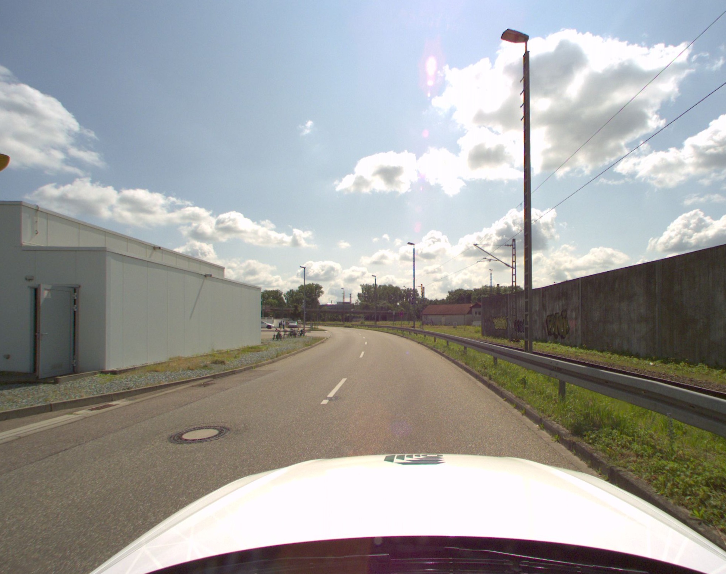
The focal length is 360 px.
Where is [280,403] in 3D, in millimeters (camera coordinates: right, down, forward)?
(-1510, 2172, 6841)

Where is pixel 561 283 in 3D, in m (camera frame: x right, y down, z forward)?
(12.86, -0.26, 21.69)

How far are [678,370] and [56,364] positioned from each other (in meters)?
17.7

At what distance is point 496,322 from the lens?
3324 centimetres

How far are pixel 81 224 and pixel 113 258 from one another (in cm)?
283

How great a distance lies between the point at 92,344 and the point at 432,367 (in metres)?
9.39

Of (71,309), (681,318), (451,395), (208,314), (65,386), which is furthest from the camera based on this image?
(208,314)

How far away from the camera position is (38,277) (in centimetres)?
1066

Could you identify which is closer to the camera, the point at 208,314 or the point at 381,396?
the point at 381,396

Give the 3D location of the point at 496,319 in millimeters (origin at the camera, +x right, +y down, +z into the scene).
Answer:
(13064, 3125, 33281)

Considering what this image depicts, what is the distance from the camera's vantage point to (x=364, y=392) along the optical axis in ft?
25.1

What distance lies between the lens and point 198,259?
19350 mm

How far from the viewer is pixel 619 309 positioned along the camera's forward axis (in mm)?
15563

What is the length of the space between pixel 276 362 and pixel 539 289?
2011cm

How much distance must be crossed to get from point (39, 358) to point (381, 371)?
9.16 metres

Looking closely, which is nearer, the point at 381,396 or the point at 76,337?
the point at 381,396

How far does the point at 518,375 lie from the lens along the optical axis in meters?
7.45

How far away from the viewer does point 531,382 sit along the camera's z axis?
6469mm

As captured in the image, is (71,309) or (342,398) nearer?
(342,398)

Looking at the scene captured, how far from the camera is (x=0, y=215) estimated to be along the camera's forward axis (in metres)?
10.9

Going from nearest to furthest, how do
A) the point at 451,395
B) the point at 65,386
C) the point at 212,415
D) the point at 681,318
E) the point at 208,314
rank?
the point at 212,415
the point at 451,395
the point at 65,386
the point at 681,318
the point at 208,314

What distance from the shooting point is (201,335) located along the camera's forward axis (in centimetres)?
1514

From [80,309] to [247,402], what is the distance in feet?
21.0
